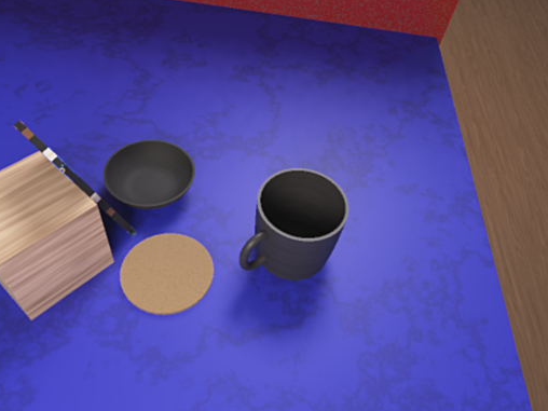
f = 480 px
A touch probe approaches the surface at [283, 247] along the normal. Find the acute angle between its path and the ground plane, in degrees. 1 degree
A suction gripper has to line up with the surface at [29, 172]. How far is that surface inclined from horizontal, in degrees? 0 degrees
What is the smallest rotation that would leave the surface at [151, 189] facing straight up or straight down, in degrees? 0 degrees
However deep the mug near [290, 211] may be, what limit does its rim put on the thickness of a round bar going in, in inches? 3.6 in
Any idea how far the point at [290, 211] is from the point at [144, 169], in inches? 7.8 in
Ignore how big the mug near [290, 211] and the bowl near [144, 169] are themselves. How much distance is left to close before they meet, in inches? 3.6 in
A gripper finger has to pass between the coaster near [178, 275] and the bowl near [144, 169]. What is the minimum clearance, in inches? 1.2 in
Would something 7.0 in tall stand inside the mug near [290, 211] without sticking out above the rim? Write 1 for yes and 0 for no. 0
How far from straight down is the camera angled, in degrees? 39 degrees
